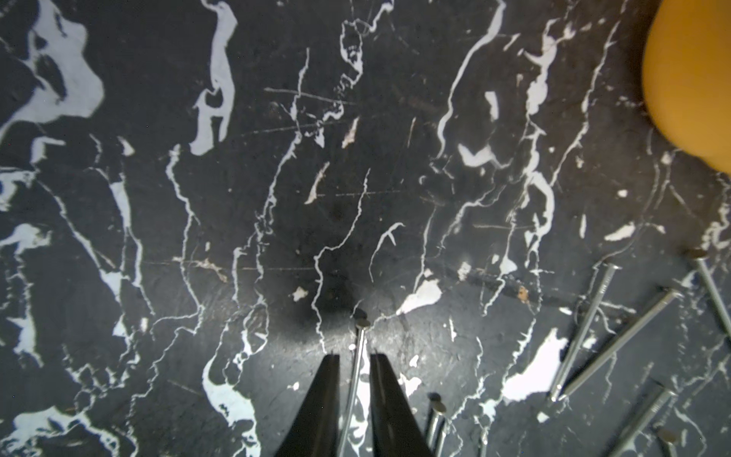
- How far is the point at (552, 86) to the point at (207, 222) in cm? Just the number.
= 15.2
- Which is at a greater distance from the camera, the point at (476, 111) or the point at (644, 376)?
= point at (644, 376)
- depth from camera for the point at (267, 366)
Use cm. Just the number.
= 11.5
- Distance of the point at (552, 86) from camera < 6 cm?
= Nope
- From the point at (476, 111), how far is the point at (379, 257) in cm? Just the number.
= 7.0
